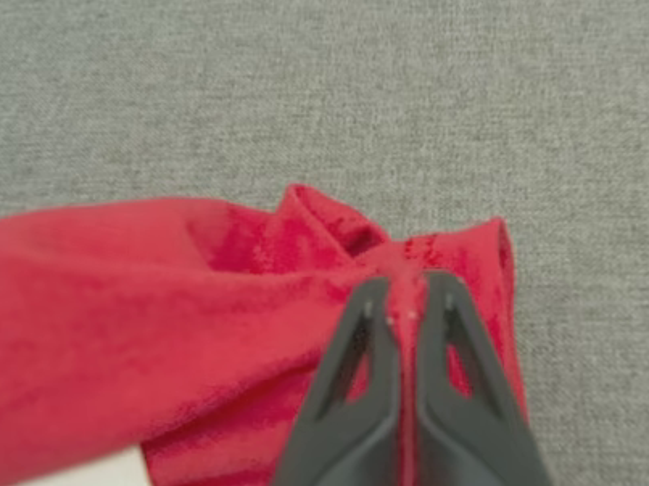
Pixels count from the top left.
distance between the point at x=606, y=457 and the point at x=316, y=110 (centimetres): 10.7
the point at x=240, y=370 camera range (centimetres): 11.1
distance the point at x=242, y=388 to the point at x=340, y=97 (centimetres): 10.8
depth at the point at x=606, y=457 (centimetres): 14.2
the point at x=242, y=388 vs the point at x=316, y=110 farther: point at x=316, y=110
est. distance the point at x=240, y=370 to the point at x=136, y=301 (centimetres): 1.9
